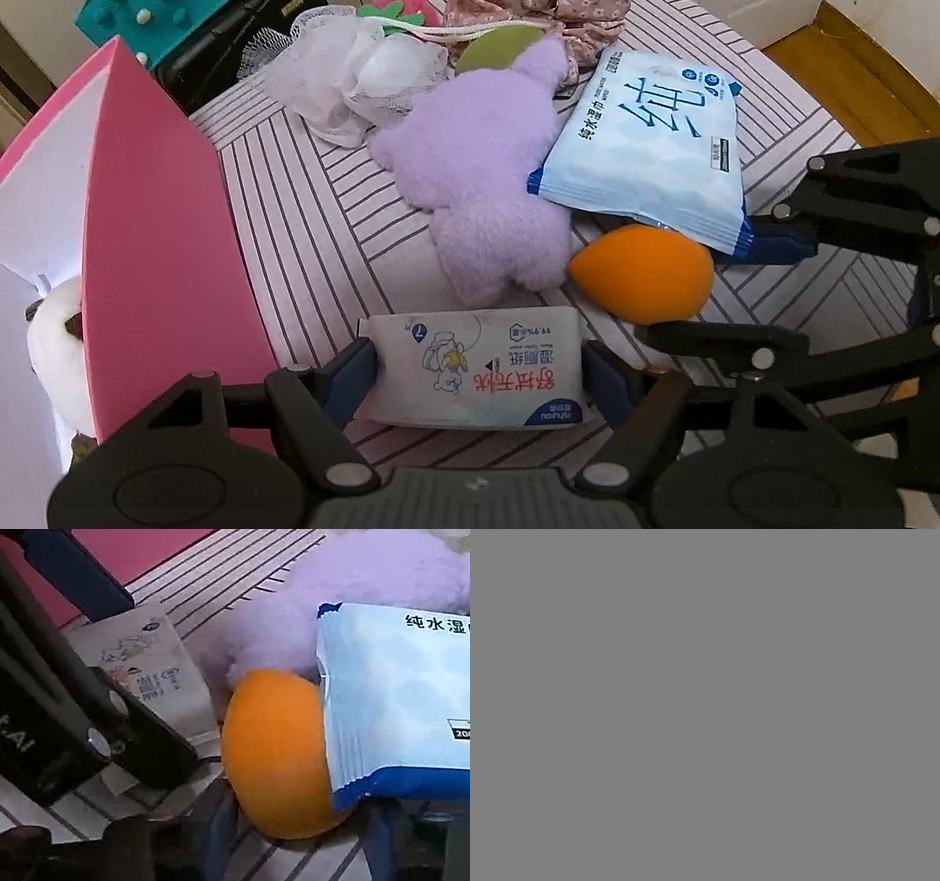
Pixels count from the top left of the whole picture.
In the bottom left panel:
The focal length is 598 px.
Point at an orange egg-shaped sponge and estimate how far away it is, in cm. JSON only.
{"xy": [276, 764], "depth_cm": 13.6}
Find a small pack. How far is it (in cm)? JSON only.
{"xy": [144, 673], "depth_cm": 19.5}
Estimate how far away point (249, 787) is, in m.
0.138
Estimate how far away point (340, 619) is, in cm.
18.6
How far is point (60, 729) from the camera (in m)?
0.110
